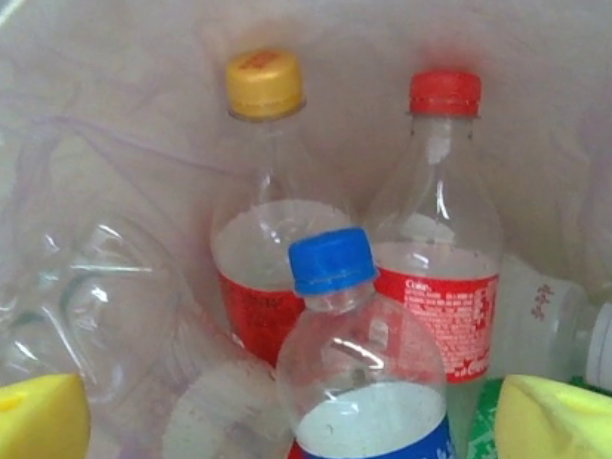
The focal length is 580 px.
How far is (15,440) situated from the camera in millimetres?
72

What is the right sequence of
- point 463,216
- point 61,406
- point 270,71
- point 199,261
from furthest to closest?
1. point 199,261
2. point 463,216
3. point 270,71
4. point 61,406

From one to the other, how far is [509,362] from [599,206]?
0.090 metres

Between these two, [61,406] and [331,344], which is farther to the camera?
[331,344]

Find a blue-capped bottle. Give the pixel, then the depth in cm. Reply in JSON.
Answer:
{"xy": [369, 434], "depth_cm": 20.0}

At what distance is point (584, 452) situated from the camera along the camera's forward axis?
7.1 cm

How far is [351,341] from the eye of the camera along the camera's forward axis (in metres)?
0.210

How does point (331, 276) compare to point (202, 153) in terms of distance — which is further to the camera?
point (202, 153)

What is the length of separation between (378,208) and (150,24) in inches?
4.83

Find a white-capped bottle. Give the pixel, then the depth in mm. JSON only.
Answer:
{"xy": [569, 329], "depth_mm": 286}

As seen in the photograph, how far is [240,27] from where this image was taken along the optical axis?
23.3 cm

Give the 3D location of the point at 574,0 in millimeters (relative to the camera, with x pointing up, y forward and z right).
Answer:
(78, 196, 91)

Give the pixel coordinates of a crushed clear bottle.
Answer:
(88, 310)

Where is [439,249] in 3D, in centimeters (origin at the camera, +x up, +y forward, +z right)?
(-0.8, 25.4, 5.7)

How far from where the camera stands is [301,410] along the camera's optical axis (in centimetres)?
21.1

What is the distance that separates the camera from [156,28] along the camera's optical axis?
213mm

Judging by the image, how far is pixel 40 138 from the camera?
19.7cm

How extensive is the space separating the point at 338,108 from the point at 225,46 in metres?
0.062

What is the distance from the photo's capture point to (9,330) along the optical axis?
0.183 metres

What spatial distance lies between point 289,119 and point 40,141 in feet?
0.311
